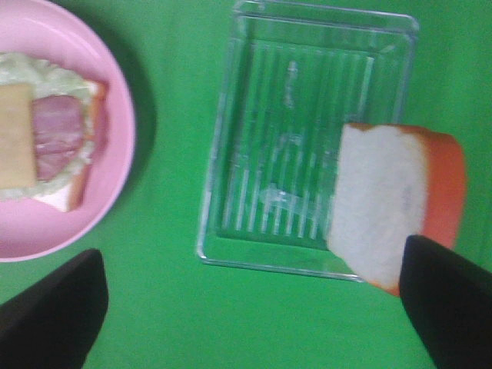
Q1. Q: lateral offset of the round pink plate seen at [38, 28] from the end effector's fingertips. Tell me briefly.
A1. 0.158m to the left, roughly.

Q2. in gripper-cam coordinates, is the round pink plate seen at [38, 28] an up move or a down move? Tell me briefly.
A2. Should be up.

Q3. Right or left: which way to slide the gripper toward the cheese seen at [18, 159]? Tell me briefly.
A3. From what I can see, left.

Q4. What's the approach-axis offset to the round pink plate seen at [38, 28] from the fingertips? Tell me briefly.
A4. Approx. 0.226m.

